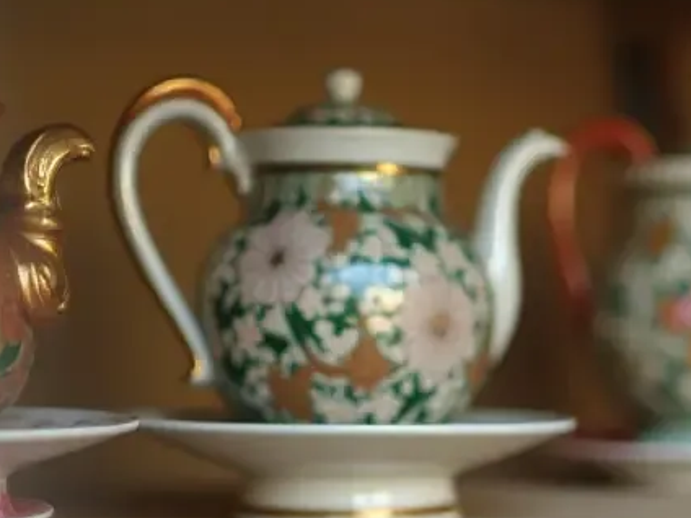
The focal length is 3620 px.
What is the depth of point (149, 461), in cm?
144.6
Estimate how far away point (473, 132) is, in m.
1.579
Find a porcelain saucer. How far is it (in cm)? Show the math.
Pixel: (357, 468)
Opposite edges: (154, 434), (571, 427)
Apparent size = √((571 - 154)² + (434 - 427)²) = 417 px
Physical size ≈ 14.4 cm
Depth = focal length · physical size / apparent size = 3620 · 14.4 / 417 = 125.0 cm
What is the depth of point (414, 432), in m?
1.226
